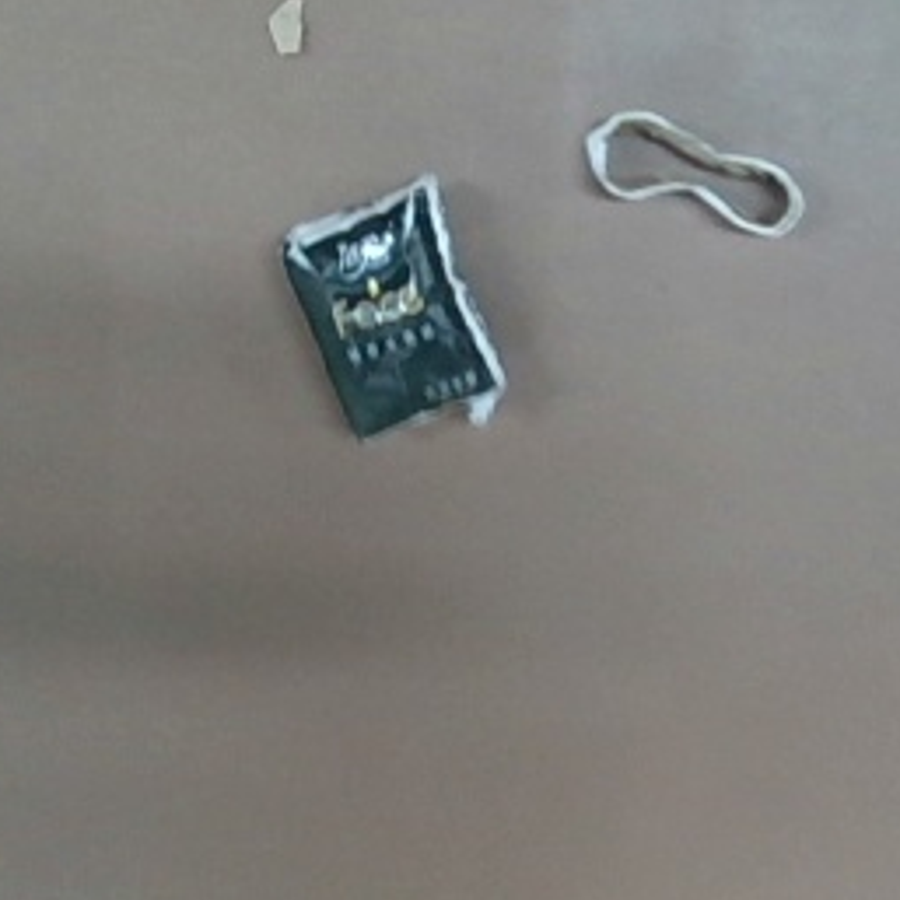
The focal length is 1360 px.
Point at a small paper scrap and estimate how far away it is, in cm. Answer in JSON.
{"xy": [285, 26], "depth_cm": 44.0}
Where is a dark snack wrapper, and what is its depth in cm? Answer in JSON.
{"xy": [379, 288], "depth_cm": 43.4}
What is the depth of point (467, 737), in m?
0.520
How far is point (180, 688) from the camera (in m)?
0.517
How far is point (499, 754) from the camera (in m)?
0.522
